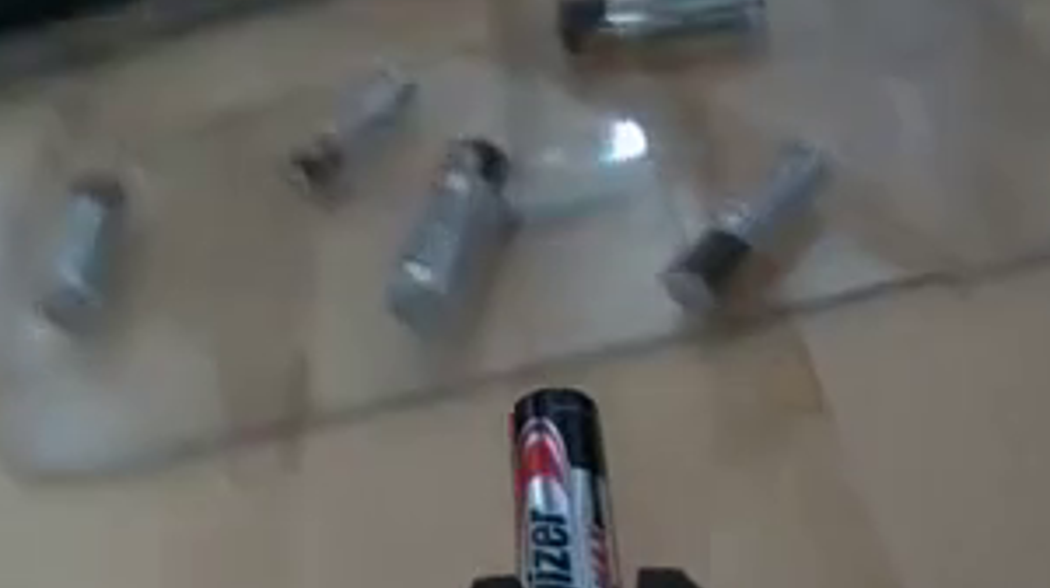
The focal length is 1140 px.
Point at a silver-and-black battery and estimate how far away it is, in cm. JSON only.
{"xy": [698, 5], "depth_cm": 27.2}
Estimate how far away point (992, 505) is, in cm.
16.0
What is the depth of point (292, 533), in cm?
19.4
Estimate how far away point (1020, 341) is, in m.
0.181
